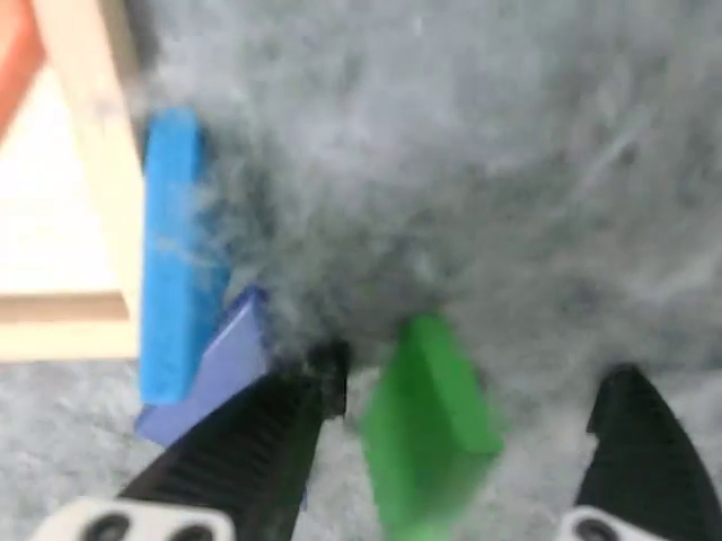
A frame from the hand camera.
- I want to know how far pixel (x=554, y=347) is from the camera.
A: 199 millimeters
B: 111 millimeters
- B: 111 millimeters
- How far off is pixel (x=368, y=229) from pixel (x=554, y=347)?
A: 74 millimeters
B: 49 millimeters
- B: 49 millimeters
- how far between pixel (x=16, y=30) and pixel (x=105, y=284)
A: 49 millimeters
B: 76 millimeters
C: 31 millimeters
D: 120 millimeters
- A: 49 millimeters
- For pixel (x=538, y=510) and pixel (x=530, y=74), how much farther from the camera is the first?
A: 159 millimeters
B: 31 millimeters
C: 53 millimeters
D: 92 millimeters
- C: 53 millimeters
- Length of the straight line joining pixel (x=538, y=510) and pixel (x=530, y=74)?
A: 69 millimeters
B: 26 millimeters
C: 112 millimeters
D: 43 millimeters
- C: 112 millimeters
